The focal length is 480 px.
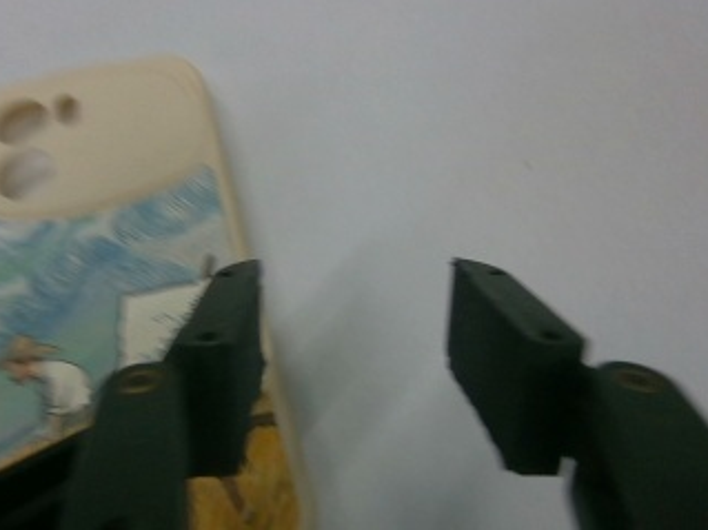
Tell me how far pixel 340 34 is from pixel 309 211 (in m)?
0.09

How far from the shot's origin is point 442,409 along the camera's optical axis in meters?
0.14

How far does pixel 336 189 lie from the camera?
0.551ft

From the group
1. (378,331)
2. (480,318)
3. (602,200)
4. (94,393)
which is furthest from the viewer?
(602,200)

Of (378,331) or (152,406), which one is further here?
(378,331)

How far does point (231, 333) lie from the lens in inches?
2.96

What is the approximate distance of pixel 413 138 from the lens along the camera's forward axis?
7.09 inches

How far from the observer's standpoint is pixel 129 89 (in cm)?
16.4

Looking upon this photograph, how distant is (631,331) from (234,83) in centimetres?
16.3

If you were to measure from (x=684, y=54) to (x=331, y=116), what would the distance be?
0.500ft

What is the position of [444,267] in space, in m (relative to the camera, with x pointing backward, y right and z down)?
(-0.160, 0.029, 0.001)

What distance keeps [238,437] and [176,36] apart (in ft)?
0.57

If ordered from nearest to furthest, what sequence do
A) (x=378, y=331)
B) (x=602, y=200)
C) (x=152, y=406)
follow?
(x=152, y=406), (x=378, y=331), (x=602, y=200)

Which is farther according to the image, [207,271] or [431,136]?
[431,136]

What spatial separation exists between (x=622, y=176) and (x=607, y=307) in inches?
2.10

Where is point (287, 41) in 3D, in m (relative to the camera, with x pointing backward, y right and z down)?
(-0.194, -0.027, -0.091)

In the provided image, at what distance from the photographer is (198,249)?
0.468 ft

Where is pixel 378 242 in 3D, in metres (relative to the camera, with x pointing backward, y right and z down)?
(-0.161, 0.008, -0.007)

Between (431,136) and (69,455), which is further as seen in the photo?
(431,136)

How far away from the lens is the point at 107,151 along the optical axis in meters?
0.15

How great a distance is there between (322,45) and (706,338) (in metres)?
0.17

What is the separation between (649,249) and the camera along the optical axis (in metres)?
0.17

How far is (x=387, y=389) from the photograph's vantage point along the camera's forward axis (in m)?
0.14
